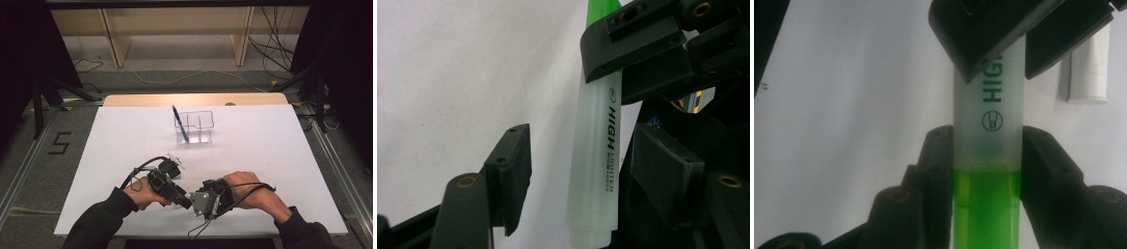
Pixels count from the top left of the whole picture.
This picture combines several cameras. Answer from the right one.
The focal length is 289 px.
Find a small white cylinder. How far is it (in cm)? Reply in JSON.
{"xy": [1088, 70], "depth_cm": 19.6}
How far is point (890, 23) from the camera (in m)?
0.154
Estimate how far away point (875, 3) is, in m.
0.150
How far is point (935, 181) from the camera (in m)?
0.069
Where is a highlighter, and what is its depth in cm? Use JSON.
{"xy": [989, 104], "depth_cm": 7.7}
